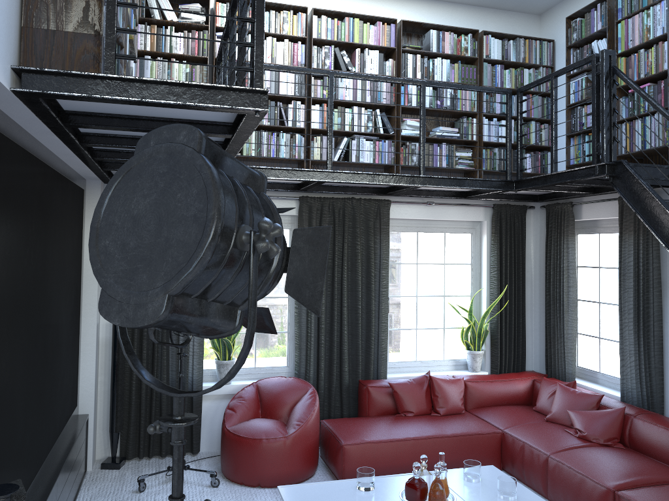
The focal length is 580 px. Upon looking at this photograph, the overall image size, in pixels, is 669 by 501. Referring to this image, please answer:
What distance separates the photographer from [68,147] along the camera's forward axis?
3.28 metres

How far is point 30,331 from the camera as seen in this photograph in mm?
3033

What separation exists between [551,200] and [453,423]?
102 inches

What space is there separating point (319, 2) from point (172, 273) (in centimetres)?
532

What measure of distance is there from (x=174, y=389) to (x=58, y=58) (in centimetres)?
166

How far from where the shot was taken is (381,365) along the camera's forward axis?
5.68m

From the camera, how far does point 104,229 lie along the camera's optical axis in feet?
3.57

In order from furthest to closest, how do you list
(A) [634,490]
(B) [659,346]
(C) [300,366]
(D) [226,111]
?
(C) [300,366] > (B) [659,346] > (A) [634,490] > (D) [226,111]

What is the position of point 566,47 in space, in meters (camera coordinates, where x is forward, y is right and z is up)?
(5.57, 2.23, 1.73)

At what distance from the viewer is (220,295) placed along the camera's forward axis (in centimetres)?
107

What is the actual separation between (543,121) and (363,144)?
208 cm

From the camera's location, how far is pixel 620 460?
4.13 m

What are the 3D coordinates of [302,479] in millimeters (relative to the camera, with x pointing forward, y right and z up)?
(4623, -258, -2019)

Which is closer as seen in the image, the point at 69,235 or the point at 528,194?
the point at 69,235

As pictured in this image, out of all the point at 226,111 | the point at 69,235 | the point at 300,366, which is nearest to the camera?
the point at 226,111

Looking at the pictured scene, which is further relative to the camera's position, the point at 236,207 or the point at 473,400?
the point at 473,400

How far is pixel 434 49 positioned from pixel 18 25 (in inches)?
171

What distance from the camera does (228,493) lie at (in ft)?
14.5

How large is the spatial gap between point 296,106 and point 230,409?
2.78 meters

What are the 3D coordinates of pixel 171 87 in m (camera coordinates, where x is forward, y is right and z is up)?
(2.29, -0.64, 0.56)

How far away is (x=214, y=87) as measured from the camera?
2311 mm

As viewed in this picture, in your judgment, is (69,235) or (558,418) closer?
(69,235)

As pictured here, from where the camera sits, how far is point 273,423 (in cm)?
473
